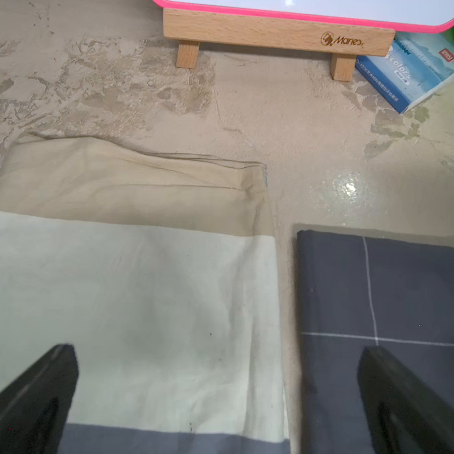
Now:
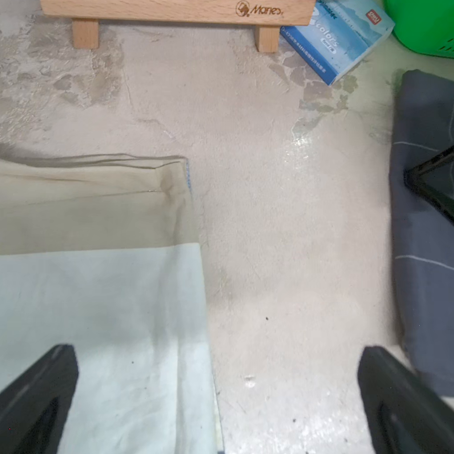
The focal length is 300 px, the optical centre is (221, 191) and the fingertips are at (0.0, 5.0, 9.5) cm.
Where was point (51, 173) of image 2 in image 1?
[154, 161]
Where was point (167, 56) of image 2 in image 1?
[251, 78]
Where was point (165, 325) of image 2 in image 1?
[242, 305]
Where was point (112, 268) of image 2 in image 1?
[198, 247]
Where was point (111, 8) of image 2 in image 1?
[216, 33]
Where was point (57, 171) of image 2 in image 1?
[160, 160]
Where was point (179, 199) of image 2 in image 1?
[258, 197]
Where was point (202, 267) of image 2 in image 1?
[276, 259]
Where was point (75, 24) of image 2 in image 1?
[181, 47]
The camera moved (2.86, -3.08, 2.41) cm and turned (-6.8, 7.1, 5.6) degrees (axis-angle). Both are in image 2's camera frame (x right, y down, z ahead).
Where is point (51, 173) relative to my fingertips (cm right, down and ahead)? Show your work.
Same point in image 1: (154, 161)
Lens distortion: small
Corrected for the turn = (154, 161) rotated by (6.8, -7.1, -5.6) degrees = (107, 132)
Parallax in x = 107 − 51 = 56 px
Pixels from centre = 107 − 221 = -114 px
Depth = (focal length × move right − pixels from centre × move ahead) ÷ parallax = (300 × 2.86 − (-114) × 2.41) ÷ 56 = (858 − (-274.74)) ÷ 56 = 1132.74 ÷ 56 = 20.2 cm
Right of the camera = (x − centre x) × depth ÷ focal length = (51 − 221) × 20.2 ÷ 300 = -11.4 cm
Down from the camera = (y − centre y) × depth ÷ focal length = (173 − 191) × 20.2 ÷ 300 = -1.2 cm
Offset = (right, down, depth) − fingertips = (-11.4, -1.2, 20.2) − (0.0, 5.0, 9.5) = (-11.4, -6.2, 10.7) cm
If I closed now, would that point be between the fingertips? no
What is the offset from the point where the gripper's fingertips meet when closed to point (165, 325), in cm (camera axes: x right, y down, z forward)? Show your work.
Same point in image 1: (242, 305)
Lens distortion: small
Corrected for the turn = (242, 305) rotated by (6.8, -7.1, -5.6) degrees = (214, 265)
Parallax in y = 265 − 325 = -60 px
Pixels from centre = 265 − 191 = 74 px
Depth = (focal length × move down − pixels from centre × move ahead) ÷ parallax = (300 × (-3.08) − 74 × 2.41) ÷ (-60) = (-924 − 178.34) ÷ (-60) = -1102.34 ÷ (-60) = 18.4 cm
Right of the camera ≈ -3.4 cm
Down from the camera ≈ 7.7 cm
Offset = (right, down, depth) − fingertips = (-3.4, 7.7, 18.4) − (0.0, 5.0, 9.5) = (-3.4, 2.7, 8.9) cm
If I closed now, would that point be between the fingertips? no
